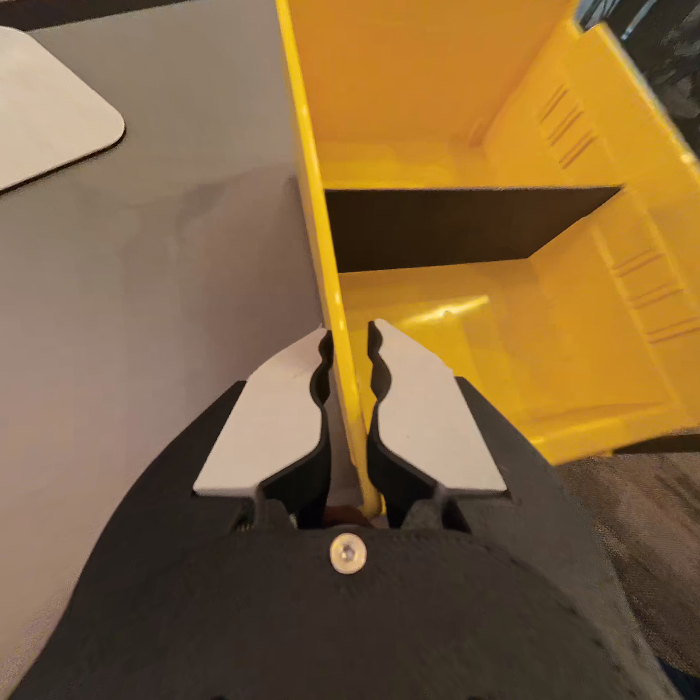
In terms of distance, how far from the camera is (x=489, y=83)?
234 mm

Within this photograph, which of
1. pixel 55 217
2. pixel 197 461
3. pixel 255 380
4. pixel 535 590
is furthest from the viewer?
pixel 55 217

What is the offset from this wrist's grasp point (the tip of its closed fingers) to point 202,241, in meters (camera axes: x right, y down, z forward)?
(-0.109, -0.070, 0.075)

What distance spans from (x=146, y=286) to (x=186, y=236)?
48mm

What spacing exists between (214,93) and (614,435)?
0.412 m

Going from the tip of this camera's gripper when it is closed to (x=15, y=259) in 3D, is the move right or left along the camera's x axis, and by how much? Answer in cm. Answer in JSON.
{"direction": "left", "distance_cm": 21.4}

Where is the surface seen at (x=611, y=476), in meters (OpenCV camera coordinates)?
(0.880, 0.425, 0.987)

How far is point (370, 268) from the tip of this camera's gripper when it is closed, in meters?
0.090

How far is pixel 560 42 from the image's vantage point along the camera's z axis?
0.688 feet

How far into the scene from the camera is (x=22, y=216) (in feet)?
0.650

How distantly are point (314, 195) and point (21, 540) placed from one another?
0.687ft

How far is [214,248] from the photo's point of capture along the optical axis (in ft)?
0.711

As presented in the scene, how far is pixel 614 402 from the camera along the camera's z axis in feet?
0.656

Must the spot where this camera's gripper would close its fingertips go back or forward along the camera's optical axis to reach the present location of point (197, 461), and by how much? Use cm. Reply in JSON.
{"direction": "back", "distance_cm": 7.4}

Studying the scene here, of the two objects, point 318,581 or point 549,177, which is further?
point 549,177

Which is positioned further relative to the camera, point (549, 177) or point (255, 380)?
point (549, 177)

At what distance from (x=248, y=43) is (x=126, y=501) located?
443 millimetres

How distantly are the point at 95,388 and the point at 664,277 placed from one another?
33.8 cm

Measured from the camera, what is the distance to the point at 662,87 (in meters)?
1.925

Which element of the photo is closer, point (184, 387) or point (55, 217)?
point (184, 387)

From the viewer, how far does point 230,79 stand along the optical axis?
287 mm

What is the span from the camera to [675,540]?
0.945 m

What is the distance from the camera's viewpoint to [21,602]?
0.434ft

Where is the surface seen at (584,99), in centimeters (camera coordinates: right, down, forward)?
(16.0, -17.1, 20.1)

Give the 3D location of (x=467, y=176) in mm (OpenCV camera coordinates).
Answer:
(106, -157, 265)

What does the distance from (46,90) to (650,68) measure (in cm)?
305.4

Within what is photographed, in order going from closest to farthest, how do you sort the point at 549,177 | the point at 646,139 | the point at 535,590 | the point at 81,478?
the point at 535,590, the point at 81,478, the point at 646,139, the point at 549,177
